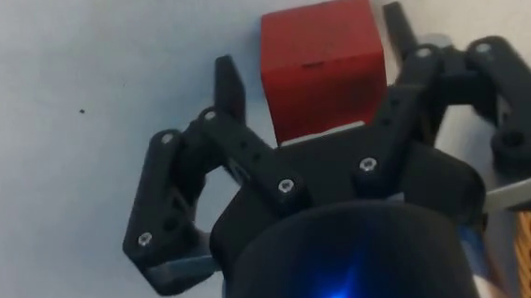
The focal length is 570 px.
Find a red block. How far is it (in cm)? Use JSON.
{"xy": [321, 50], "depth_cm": 23.0}
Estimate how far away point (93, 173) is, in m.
0.335
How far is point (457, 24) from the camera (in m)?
0.266
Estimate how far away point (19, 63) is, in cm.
29.0
